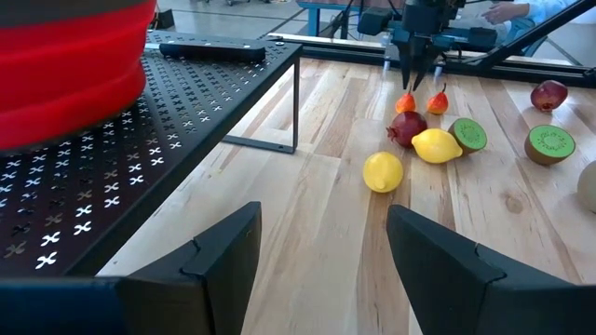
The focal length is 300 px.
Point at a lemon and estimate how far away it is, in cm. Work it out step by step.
Location: (435, 144)
Opposite edges: (419, 155), (453, 138)
Span in the image = sqrt((453 - 419)^2 + (155 - 138)^2) = 38 px
Actual span: about 4.5 cm
Depth = focal length * actual span / span in the image = 300 * 4.5 / 38 = 35.5 cm
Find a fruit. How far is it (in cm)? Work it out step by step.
Location: (408, 125)
Opposite edges: (396, 141), (418, 113)
Span in the image = sqrt((418 - 396)^2 + (141 - 113)^2) = 36 px
Actual span: about 4.7 cm
Depth = focal length * actual span / span in the image = 300 * 4.7 / 36 = 39.2 cm
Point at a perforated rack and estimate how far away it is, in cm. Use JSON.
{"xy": [86, 187], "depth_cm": 14.4}
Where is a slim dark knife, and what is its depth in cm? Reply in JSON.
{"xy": [211, 50], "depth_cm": 28.4}
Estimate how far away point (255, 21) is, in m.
3.930
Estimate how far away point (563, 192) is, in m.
0.348
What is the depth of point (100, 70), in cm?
15.7
